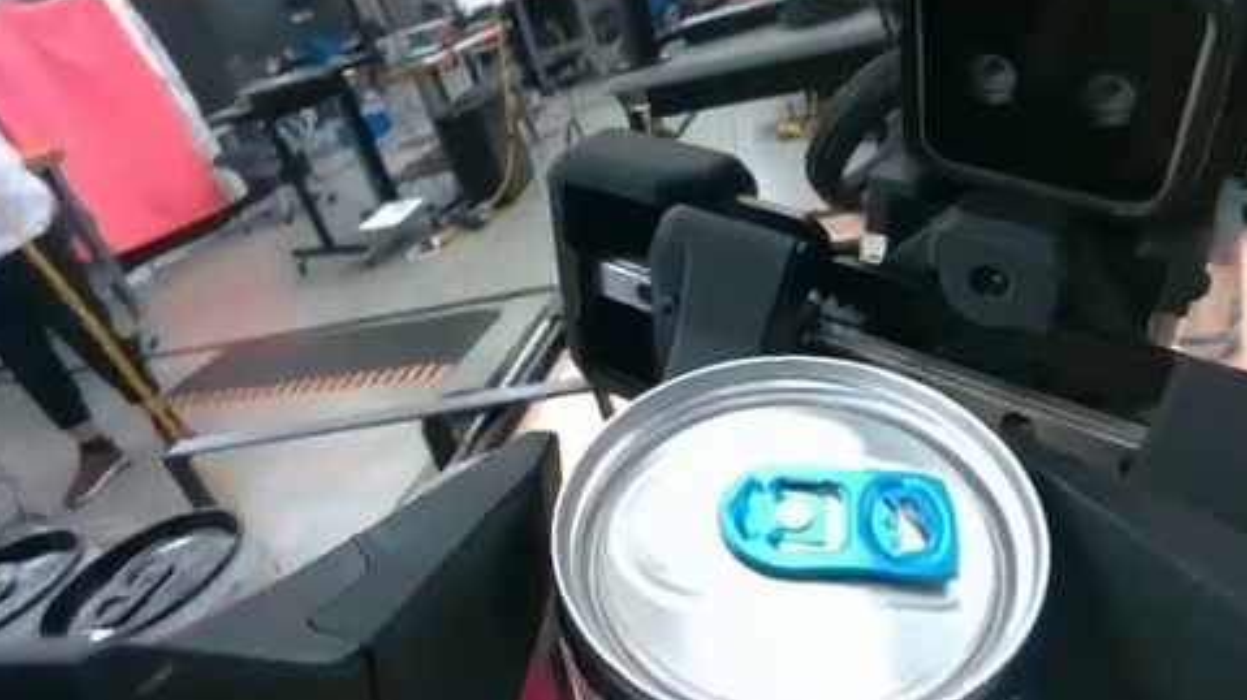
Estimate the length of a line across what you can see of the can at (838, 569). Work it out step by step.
Actual size ≈ 4.9 cm
Endpoints: (555, 569), (1047, 569)
Apparent size = 1047 - 555 = 492 px
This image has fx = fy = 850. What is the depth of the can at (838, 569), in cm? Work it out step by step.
Depth = focal length * actual size / apparent size = 850 * 4.9 / 492 = 8.5 cm
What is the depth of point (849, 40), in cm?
99.5
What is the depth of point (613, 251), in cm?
18.6
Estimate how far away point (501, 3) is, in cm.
507.0
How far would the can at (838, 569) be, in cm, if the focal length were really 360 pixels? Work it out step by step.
Depth = focal length * actual size / apparent size = 360 * 4.9 / 492 = 3.6 cm
